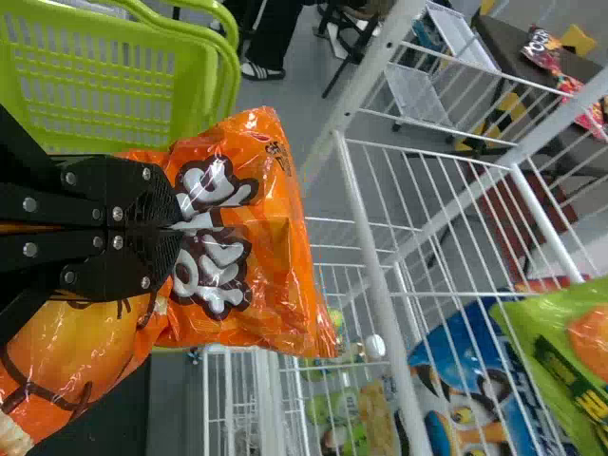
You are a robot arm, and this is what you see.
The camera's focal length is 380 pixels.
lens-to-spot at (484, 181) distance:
52 centimeters
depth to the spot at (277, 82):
201 centimeters
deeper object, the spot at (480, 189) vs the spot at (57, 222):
The spot at (480, 189)
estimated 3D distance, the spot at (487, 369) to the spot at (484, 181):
25 centimeters
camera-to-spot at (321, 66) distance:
221 centimeters
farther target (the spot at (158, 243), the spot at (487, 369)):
The spot at (487, 369)
